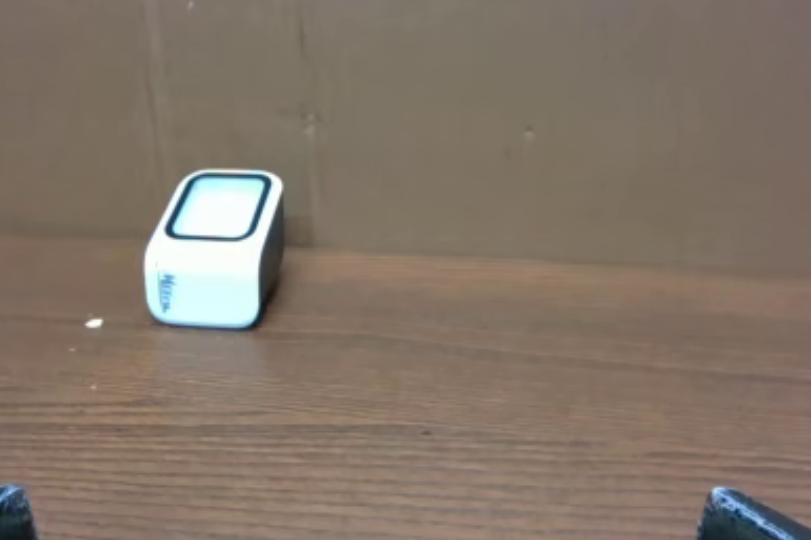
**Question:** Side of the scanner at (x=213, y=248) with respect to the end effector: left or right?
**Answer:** left

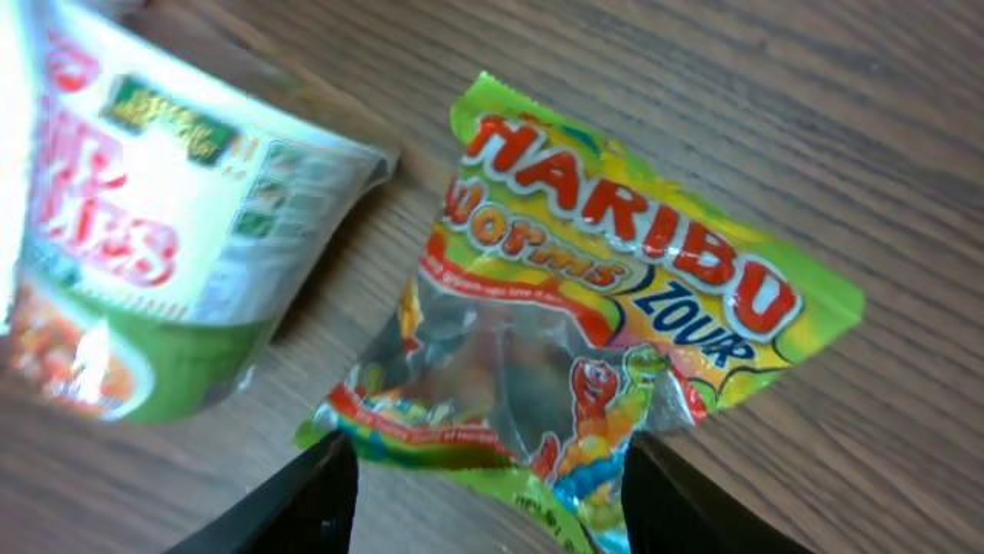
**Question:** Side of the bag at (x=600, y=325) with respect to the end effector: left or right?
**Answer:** right

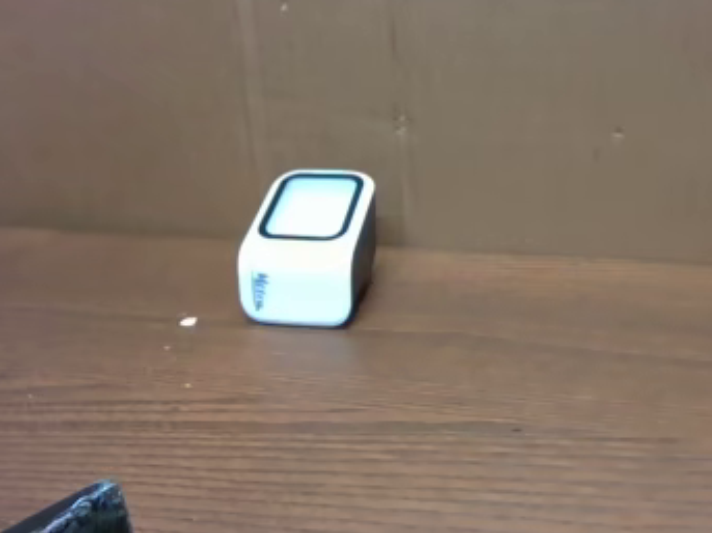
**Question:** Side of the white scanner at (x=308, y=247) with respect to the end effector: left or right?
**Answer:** left

